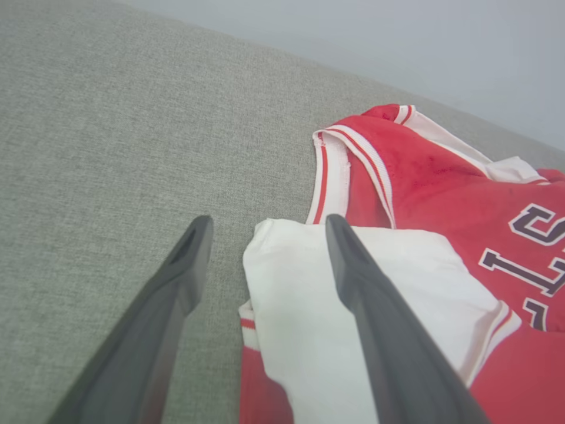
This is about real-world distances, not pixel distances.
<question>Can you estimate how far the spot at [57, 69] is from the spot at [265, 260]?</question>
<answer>I'd say 0.194 meters.</answer>
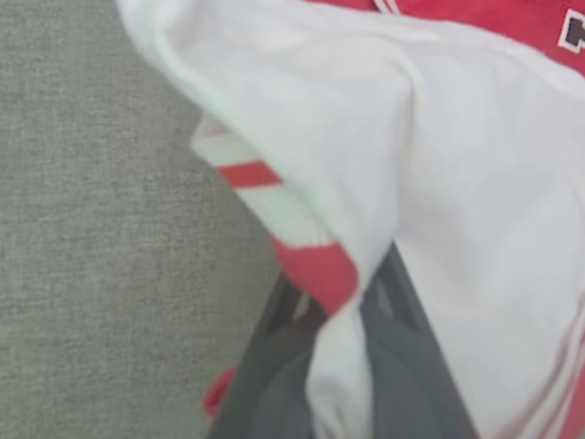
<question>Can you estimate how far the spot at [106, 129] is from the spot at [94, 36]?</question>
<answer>I'd say 0.035 meters.</answer>
